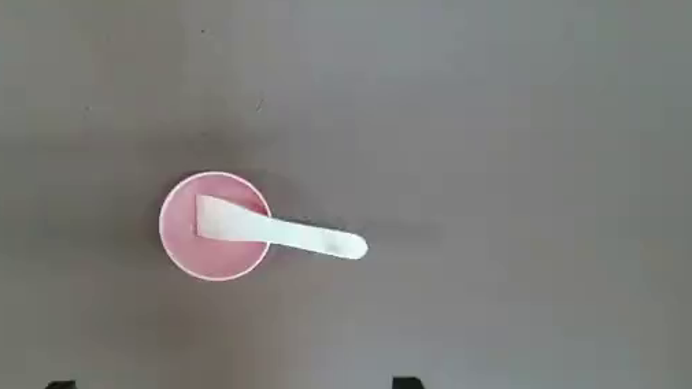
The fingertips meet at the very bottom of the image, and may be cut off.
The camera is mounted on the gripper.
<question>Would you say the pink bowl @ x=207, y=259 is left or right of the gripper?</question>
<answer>Left.</answer>
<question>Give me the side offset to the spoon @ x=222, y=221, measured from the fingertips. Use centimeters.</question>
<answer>4.5 cm to the left.</answer>
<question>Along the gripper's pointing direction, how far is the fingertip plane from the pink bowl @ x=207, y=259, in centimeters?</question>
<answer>43.3 cm.</answer>
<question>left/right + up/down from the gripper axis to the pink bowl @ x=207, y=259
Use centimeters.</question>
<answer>6.2 cm to the left and 6.6 cm down.</answer>
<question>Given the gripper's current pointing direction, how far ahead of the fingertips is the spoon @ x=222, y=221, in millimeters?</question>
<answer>438 mm.</answer>
